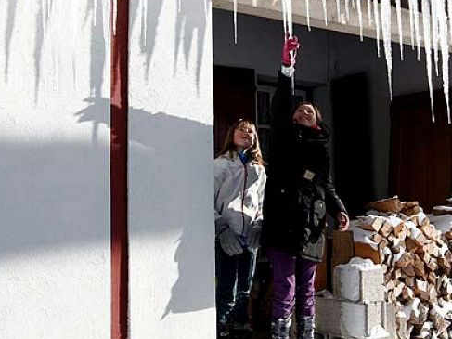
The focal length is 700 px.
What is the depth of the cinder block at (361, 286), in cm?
444.9
